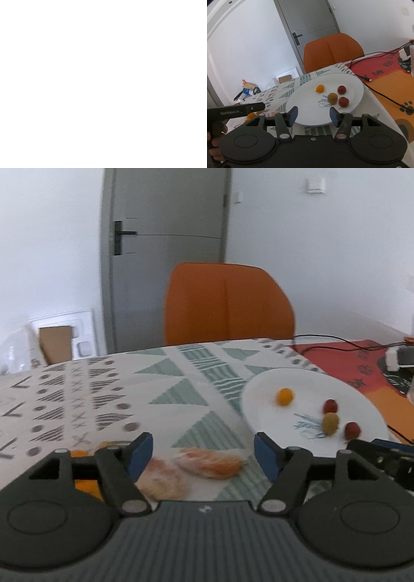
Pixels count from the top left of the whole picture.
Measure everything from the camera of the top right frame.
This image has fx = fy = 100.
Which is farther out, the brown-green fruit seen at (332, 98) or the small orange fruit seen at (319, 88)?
Depth comparison of the brown-green fruit seen at (332, 98) and the small orange fruit seen at (319, 88): the farther is the small orange fruit.
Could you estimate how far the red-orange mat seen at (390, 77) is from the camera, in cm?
From the lens, the red-orange mat seen at (390, 77) is about 24.4cm away.
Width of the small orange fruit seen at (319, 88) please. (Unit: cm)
The estimated width of the small orange fruit seen at (319, 88) is 2.6cm.
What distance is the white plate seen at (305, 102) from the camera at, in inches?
The depth of the white plate seen at (305, 102) is 11.1in.
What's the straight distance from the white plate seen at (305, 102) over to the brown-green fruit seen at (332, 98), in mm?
Going straight from the white plate seen at (305, 102) to the brown-green fruit seen at (332, 98) covers 88mm.
